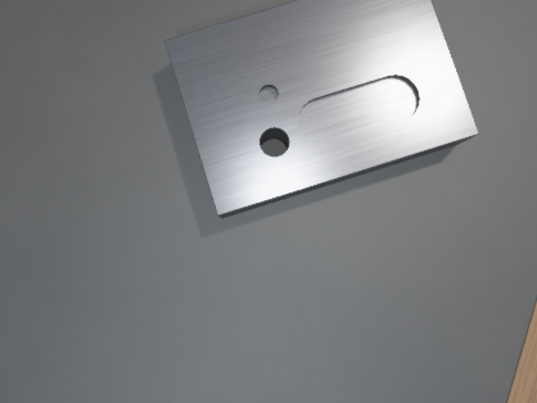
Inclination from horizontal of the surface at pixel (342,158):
0 deg
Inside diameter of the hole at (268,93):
0.012 m
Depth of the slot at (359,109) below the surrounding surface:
0.006 m
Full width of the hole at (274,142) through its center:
0.018 m
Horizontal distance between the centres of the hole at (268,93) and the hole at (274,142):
0.029 m
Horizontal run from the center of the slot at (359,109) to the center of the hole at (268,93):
0.055 m
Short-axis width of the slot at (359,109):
0.029 m
